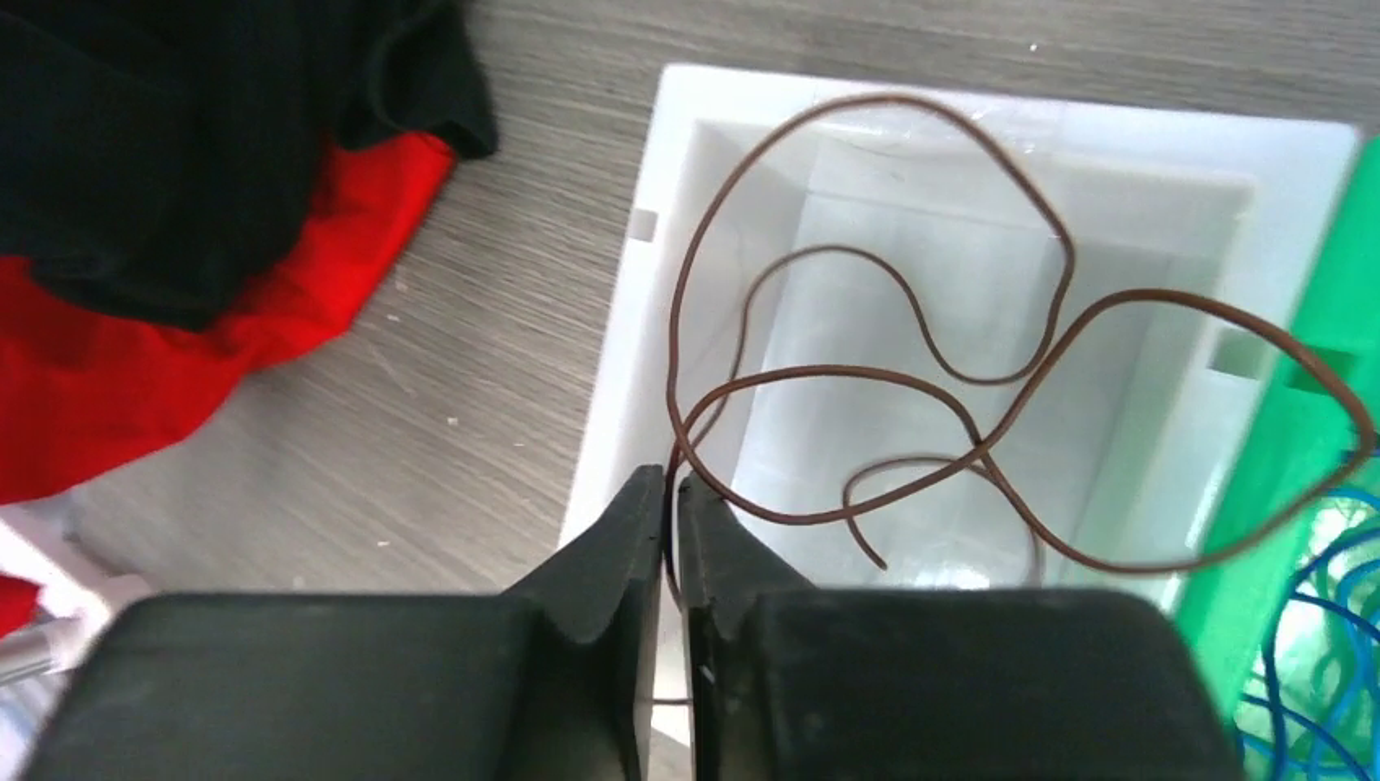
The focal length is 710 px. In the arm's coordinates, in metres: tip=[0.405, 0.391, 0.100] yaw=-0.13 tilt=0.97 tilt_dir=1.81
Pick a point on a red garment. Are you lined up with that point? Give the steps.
Red garment: pixel (113, 383)
Going straight down, the gripper lands at: (792, 458)
Error right in the picture ≈ -0.306 m
Error up in the picture ≈ 0.028 m
Picture right, in the arm's axes = (cos(yaw), sin(yaw)) = (cos(-0.13), sin(-0.13)) = (0.992, -0.130)
Picture up, in the arm's axes = (-sin(yaw), cos(yaw)) = (0.130, 0.992)
Move = error right × picture right + error up × picture up = -0.306 × (0.992, -0.130) + 0.028 × (0.130, 0.992) = (-0.300, 0.068) m
Goal = tip + move = (0.405, 0.391) + (-0.300, 0.068) = (0.105, 0.459) m
Length of the move = √((-0.300)² + 0.068²) = 0.308 m
Lined up (within 0.02 m)? 0.308 ≥ 0.02, so no
